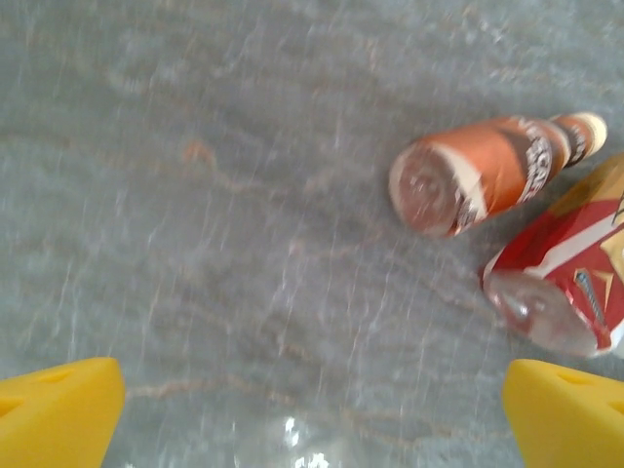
the brown bottle @ <487, 170> lateral side relative to the gripper: right
Image-frame vertical shift to point the jaws at the brown bottle @ <487, 170>: up
approach-axis distance from the fingertips to the brown bottle @ <487, 170>: 5 inches
